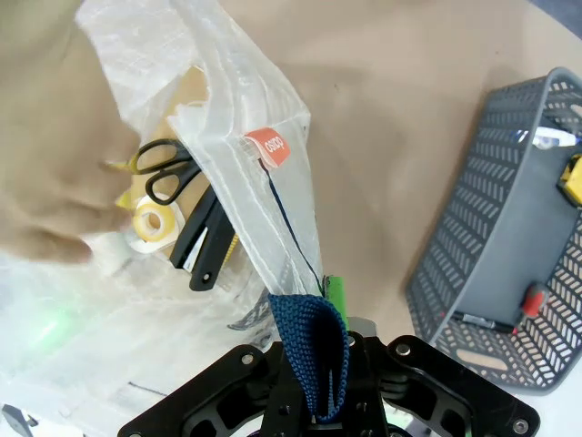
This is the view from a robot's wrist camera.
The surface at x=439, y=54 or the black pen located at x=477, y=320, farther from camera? black pen located at x=477, y=320
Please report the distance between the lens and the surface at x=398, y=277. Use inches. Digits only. 14.7
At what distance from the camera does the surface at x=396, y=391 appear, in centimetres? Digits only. 9.6
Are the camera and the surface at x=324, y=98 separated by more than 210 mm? yes
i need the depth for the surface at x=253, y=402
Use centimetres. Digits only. 9.6
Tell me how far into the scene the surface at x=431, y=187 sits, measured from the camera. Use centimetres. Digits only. 34.5
